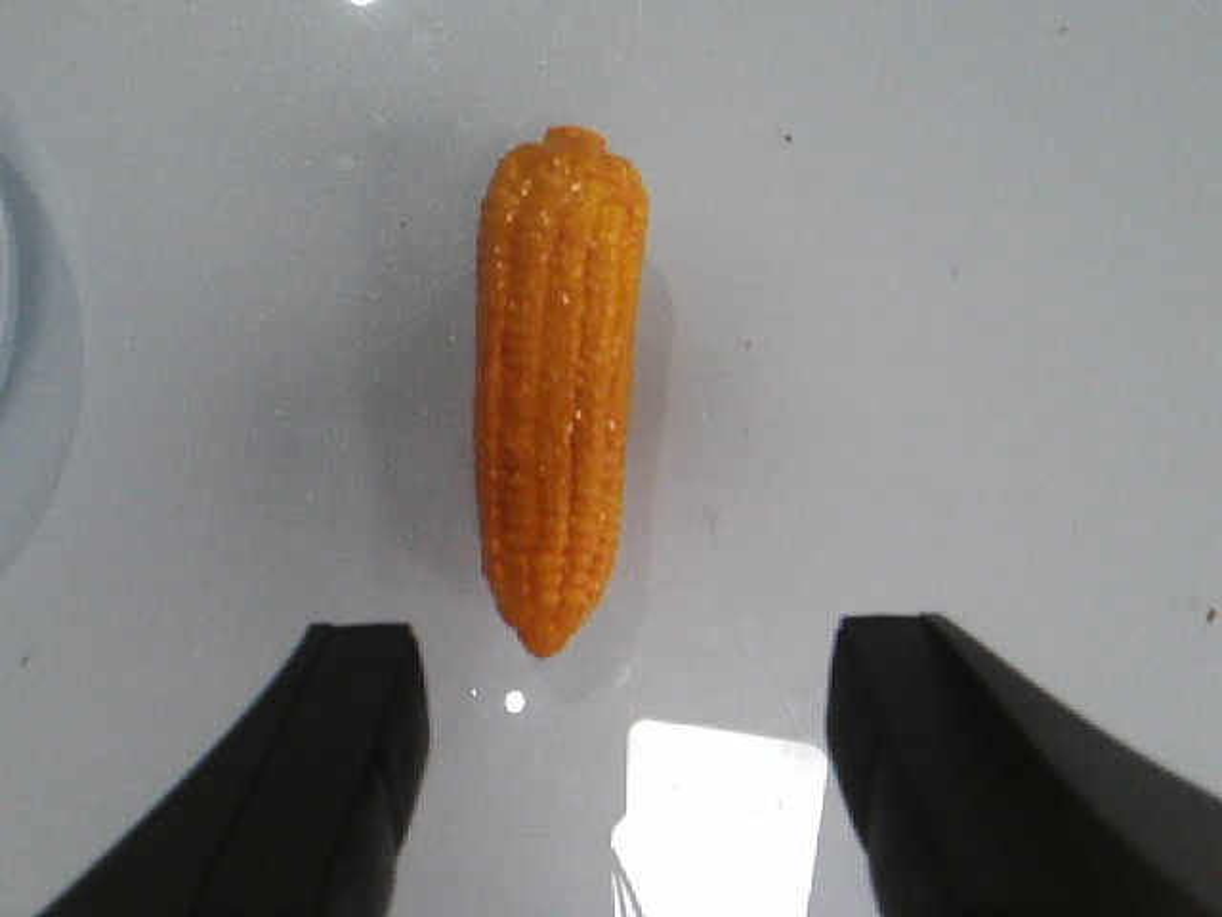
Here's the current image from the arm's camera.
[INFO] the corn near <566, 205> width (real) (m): 0.040
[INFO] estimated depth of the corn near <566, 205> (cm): 24.0
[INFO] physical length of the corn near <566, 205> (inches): 5.4
